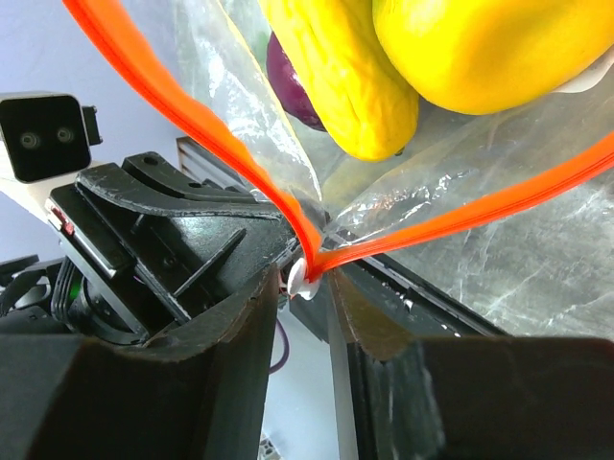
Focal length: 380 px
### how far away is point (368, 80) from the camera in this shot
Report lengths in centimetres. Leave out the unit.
14.7

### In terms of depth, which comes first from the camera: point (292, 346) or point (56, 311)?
point (56, 311)

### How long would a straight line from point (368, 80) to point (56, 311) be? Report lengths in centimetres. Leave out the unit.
23.6

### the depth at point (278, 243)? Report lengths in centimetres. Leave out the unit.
16.3

